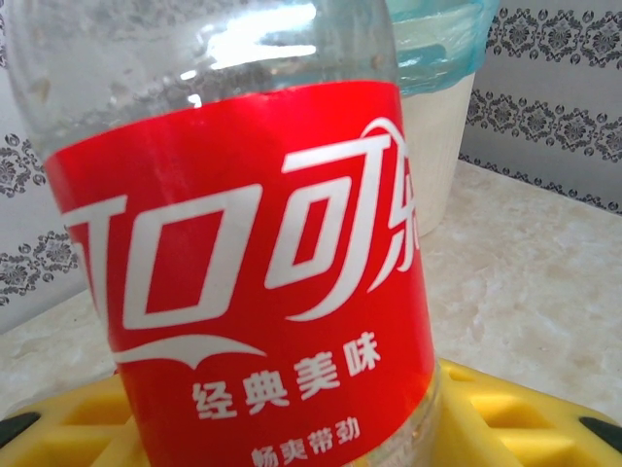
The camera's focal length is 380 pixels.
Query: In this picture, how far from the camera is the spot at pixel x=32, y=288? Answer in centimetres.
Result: Approximately 53.5 centimetres.
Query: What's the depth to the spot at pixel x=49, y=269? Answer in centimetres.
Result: Its depth is about 53.9 centimetres.
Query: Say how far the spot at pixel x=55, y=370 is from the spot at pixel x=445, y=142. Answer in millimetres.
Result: 557 millimetres
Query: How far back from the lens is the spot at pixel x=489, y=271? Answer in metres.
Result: 0.498 metres, roughly.
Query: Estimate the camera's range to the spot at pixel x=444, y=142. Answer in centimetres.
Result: Estimated at 46.4 centimetres.
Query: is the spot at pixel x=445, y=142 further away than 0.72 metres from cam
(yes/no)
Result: No.
